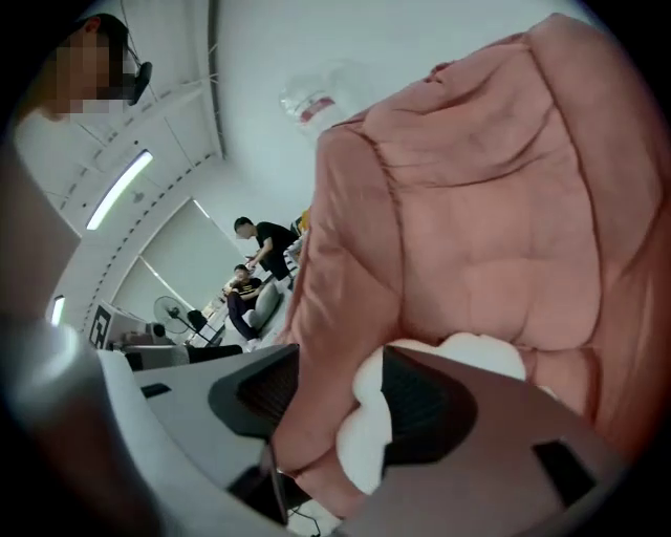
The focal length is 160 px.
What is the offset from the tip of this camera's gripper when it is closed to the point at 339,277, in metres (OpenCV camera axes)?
(0.006, -0.040, 0.169)

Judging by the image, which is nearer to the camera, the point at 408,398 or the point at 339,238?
the point at 408,398

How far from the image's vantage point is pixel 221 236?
287.2 centimetres

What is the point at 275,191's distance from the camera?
2146 mm

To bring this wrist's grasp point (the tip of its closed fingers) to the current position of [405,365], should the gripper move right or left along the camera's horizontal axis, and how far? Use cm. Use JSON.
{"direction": "right", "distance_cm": 3.8}

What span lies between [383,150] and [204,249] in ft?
12.531

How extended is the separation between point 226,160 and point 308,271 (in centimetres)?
398.6

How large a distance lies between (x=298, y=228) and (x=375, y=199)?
7.343 ft

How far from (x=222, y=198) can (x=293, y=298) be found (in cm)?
366.3

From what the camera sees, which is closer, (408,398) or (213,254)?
(408,398)

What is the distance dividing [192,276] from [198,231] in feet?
3.155

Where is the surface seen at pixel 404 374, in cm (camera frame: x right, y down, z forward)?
(3.1, 5.1, 6.6)

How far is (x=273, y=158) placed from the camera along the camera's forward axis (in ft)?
4.864

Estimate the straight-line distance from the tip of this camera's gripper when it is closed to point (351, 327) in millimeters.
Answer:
155

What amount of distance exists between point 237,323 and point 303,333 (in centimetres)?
174.2

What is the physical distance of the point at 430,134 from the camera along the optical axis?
195mm

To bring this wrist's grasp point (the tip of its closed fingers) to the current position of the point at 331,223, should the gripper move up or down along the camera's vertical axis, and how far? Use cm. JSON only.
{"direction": "up", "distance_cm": 14.0}

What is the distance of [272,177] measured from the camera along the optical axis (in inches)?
73.40

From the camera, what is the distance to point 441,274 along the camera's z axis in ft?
0.822

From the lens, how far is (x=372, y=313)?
272mm

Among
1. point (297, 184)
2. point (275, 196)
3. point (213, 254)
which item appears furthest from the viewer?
point (213, 254)

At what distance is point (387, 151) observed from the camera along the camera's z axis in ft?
0.857

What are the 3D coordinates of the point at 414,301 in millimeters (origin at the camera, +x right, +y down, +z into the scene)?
(142, 60, 281)

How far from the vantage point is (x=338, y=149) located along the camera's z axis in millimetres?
295

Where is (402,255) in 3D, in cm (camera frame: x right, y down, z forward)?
(12.1, -2.9, 29.4)

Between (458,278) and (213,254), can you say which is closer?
(458,278)

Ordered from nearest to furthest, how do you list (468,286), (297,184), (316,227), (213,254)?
(468,286)
(316,227)
(297,184)
(213,254)
